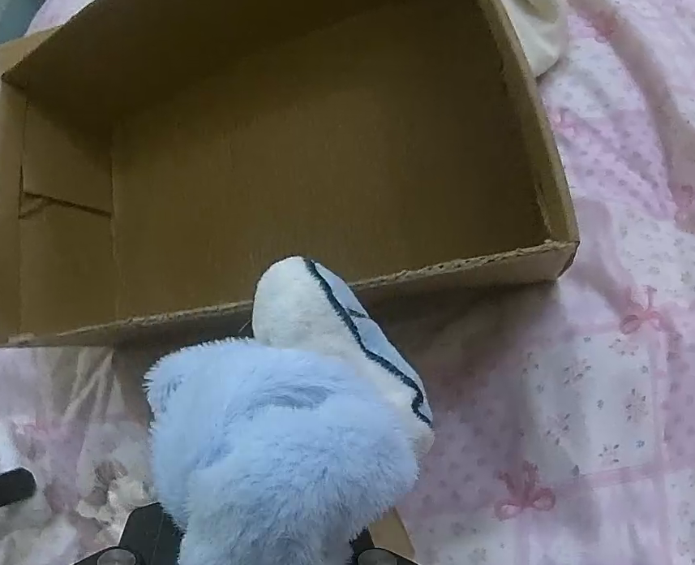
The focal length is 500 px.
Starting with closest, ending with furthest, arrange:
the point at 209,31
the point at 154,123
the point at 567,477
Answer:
the point at 567,477 < the point at 209,31 < the point at 154,123

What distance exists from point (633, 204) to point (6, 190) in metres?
0.349

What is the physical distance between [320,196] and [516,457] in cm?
16.4

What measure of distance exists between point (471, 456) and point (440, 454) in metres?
0.014

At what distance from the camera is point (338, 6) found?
0.864 feet

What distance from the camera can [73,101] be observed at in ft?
0.980

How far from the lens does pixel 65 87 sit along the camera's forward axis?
11.03 inches

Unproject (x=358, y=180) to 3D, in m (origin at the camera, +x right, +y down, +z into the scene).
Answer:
(0.007, -0.053, 0.260)

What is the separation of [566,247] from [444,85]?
14.9cm

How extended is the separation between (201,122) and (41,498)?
0.909 ft

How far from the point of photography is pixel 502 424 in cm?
18.9

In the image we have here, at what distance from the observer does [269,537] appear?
6.1cm

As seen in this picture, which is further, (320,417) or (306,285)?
(306,285)

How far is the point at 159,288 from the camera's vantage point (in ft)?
0.990

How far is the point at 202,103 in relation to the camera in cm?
31.0

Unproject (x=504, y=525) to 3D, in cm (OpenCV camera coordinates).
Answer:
(6.3, 8.8, 16.6)

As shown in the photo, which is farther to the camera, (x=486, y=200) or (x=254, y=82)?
(x=254, y=82)

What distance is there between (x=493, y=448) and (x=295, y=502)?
14.5 centimetres

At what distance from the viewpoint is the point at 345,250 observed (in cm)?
25.6

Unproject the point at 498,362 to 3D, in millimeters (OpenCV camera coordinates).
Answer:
(65, 32, 204)

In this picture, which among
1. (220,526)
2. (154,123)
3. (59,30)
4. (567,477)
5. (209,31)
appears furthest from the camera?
(154,123)

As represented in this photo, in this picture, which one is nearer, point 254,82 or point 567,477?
point 567,477

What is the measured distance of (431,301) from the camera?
232mm
